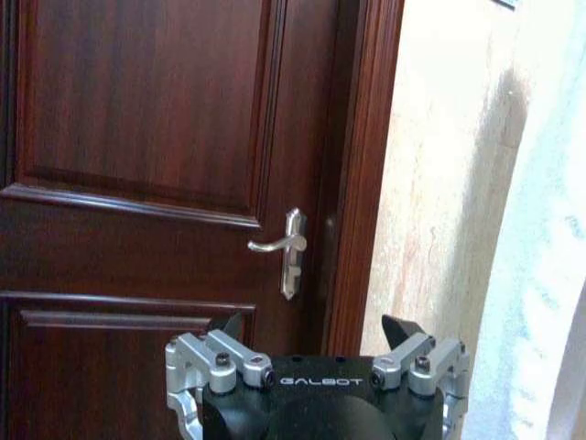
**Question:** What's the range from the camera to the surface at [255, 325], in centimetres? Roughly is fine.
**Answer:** Its depth is about 61 centimetres.

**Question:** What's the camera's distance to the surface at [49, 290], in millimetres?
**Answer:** Approximately 518 millimetres.

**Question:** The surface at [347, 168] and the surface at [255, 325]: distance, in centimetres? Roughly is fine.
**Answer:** Straight line: 30 centimetres.

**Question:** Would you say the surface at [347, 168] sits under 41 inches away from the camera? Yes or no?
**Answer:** Yes.

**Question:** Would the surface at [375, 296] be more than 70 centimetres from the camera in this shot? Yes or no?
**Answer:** No.

